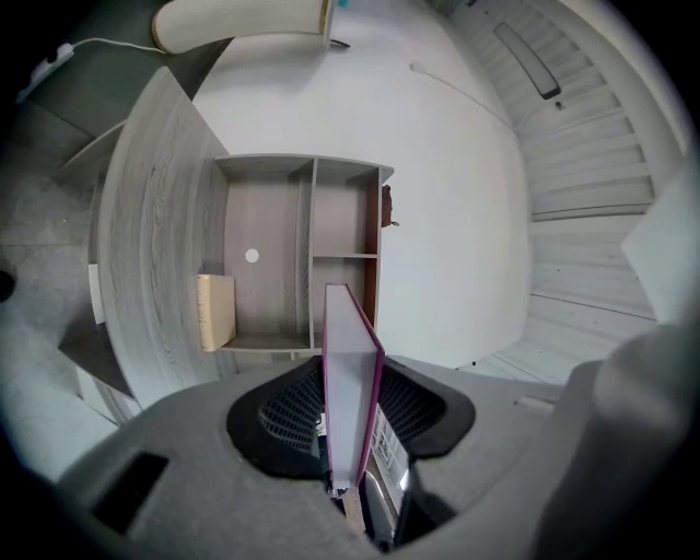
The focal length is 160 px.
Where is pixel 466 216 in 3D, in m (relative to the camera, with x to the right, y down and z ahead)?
(0.647, -0.340, 0.779)

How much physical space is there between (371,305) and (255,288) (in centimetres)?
44.4

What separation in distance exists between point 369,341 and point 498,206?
1349mm

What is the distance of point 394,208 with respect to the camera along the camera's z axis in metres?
0.68

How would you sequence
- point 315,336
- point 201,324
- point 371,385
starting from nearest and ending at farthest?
point 371,385, point 201,324, point 315,336

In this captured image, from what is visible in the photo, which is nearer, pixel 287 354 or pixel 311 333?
pixel 311 333

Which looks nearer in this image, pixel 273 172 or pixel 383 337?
pixel 273 172

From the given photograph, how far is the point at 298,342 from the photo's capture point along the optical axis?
21.58 inches

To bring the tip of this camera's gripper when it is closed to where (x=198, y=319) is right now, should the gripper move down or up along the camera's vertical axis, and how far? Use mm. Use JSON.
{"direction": "down", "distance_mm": 72}

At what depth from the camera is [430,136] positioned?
0.69 m

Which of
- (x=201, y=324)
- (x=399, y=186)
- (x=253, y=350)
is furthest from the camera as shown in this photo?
(x=399, y=186)

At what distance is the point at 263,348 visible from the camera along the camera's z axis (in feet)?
1.61

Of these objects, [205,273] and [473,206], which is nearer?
[205,273]

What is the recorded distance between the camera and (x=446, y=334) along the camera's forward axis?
2.684 ft

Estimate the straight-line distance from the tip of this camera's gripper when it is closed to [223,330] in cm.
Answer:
56.0

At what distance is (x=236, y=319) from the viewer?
572mm

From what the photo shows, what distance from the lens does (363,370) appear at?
9.7 cm

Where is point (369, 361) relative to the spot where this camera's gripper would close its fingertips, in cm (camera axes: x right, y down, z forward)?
(0.4, 0.0, -1.3)

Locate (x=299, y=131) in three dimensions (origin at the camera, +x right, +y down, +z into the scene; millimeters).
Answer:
(-215, -612, 545)

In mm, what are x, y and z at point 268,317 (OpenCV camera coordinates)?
(-322, 161, 603)

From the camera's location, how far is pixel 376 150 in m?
0.63

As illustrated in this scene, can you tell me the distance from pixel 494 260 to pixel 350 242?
3.158ft

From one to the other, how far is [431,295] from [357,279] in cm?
39.4

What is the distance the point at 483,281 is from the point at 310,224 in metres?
1.03

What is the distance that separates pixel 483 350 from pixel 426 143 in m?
1.38

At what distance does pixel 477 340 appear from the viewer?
0.90 m

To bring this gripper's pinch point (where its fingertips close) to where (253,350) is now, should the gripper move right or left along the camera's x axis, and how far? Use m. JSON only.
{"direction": "left", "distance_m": 0.329}
